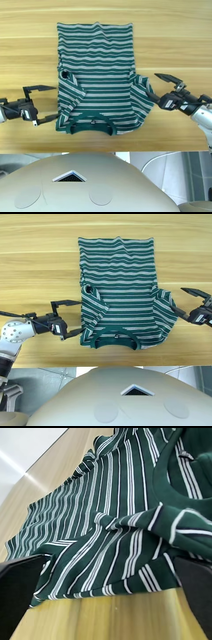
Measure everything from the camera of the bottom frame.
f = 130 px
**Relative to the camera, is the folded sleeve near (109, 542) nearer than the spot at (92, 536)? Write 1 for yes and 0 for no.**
1

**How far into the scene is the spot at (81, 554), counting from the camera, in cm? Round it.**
Estimated at 17 centimetres.

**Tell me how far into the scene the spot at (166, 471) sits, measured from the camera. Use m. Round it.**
That's 0.16 metres.

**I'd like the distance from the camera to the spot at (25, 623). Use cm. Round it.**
19 centimetres from the camera.

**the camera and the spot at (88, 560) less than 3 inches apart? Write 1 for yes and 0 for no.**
0

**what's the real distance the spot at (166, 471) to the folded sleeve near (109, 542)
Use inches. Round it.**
It comes to 4 inches.

